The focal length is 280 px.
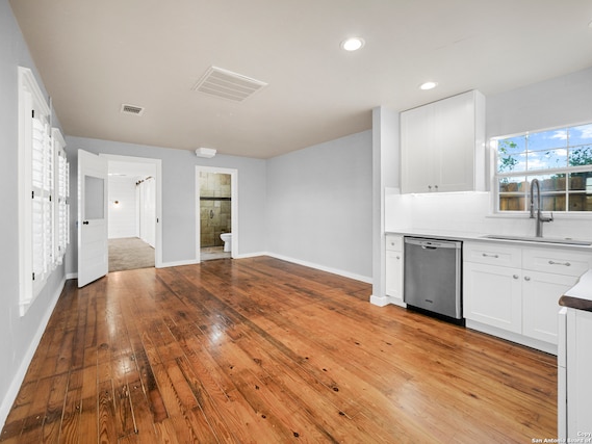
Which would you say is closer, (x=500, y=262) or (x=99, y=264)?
(x=500, y=262)

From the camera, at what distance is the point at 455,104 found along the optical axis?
3.15 meters

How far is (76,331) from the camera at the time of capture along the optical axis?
2728mm

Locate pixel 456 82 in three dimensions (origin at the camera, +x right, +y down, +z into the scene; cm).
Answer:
(160, -140, 286)

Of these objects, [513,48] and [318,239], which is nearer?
[513,48]

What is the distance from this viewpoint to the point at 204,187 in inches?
345

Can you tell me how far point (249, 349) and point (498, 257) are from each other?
2.43 m

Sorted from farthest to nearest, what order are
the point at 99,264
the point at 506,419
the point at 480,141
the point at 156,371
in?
the point at 99,264
the point at 480,141
the point at 156,371
the point at 506,419

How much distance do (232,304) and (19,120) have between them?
2.65 metres

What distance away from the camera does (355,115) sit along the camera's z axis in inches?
154

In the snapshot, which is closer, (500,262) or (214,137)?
(500,262)

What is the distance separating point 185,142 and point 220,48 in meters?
3.42

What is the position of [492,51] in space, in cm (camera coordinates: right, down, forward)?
(159, -138, 232)

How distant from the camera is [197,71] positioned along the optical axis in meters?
2.58

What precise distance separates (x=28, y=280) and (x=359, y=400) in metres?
2.46

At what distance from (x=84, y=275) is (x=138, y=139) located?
97.3 inches

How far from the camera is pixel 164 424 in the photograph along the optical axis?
1557mm

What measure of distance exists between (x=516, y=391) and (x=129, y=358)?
9.28 ft

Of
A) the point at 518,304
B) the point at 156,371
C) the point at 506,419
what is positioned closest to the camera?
the point at 506,419

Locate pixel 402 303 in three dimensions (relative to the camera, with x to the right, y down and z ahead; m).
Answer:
(1.30, 1.00, 3.49)

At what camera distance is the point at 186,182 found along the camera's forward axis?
5.96 metres

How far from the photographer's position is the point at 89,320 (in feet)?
9.76

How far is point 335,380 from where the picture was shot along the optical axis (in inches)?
78.6
